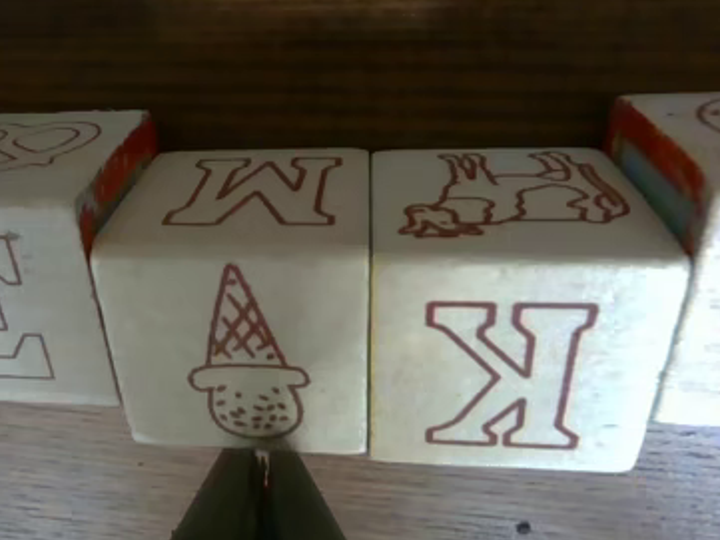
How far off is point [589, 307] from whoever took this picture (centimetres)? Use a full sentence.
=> The depth of point [589, 307] is 6.8 cm.
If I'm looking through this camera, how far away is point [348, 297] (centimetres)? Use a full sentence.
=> Relative to the camera, point [348, 297] sits at a depth of 6.8 cm.
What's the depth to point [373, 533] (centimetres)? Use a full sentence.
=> From the lens, point [373, 533] is about 13.5 cm away.
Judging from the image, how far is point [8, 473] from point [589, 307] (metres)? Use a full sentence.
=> The actual distance between point [8, 473] and point [589, 307] is close to 0.122 m.
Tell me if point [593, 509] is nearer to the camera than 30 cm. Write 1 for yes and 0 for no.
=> 1
